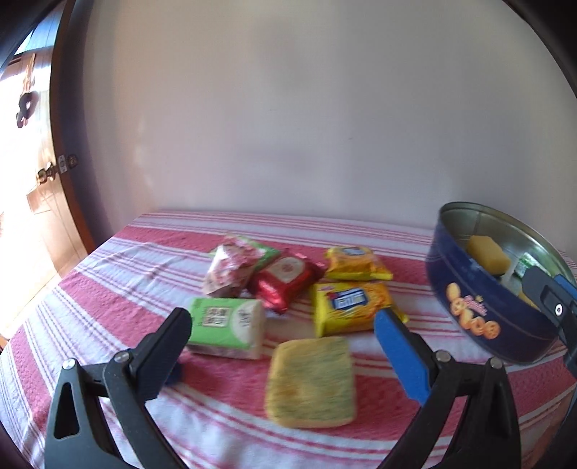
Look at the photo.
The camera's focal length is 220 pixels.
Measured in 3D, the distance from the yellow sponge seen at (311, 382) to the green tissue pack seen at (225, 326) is 7.7 cm.
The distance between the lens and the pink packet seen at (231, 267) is 20.4 cm.
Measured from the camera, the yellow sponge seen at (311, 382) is 12.2 cm away.
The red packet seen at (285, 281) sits 20.4 cm from the camera.
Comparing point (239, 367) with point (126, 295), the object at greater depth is point (126, 295).
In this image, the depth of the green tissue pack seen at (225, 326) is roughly 15.9 cm.
